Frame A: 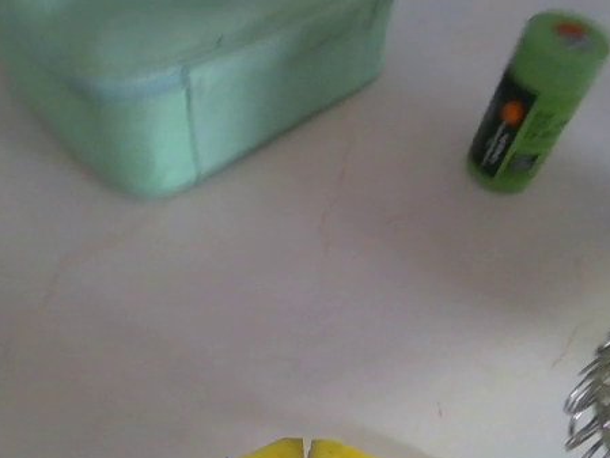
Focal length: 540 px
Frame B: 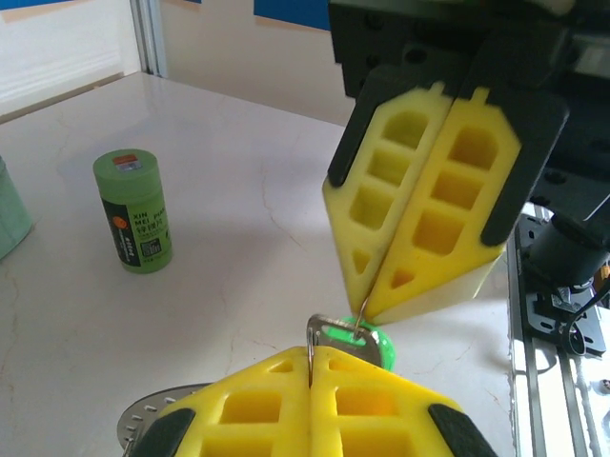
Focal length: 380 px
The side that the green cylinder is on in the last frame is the left.
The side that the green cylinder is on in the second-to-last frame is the right.
